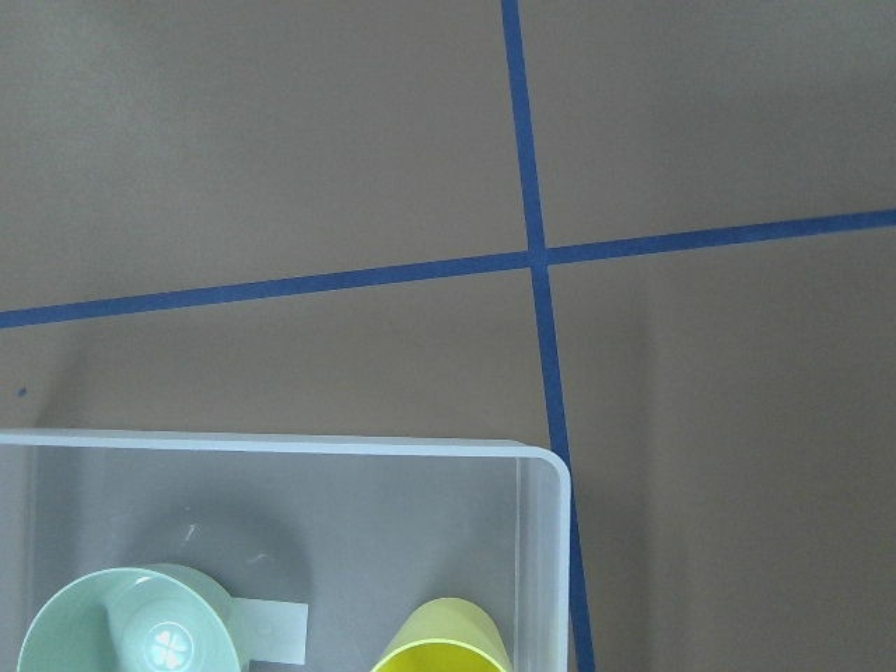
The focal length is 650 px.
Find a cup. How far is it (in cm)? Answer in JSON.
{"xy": [157, 616], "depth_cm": 37.2}
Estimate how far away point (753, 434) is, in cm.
35.7
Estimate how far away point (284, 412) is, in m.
0.374
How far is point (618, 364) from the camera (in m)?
0.364
